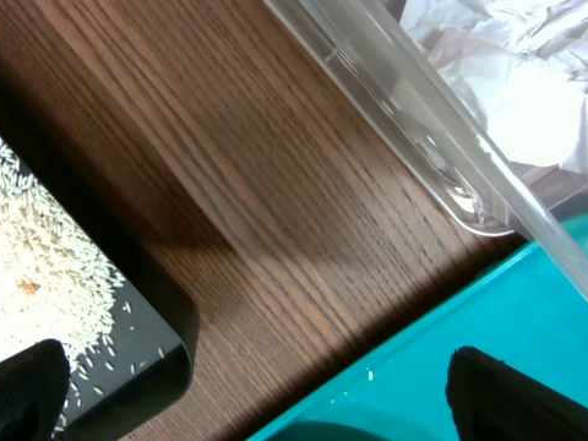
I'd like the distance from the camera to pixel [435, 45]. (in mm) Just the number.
183
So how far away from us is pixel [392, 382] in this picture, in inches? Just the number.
8.9
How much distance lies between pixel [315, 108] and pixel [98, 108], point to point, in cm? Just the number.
11.0
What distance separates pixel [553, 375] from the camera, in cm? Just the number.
22.3
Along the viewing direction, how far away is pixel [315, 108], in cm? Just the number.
19.5
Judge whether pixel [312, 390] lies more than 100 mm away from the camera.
yes
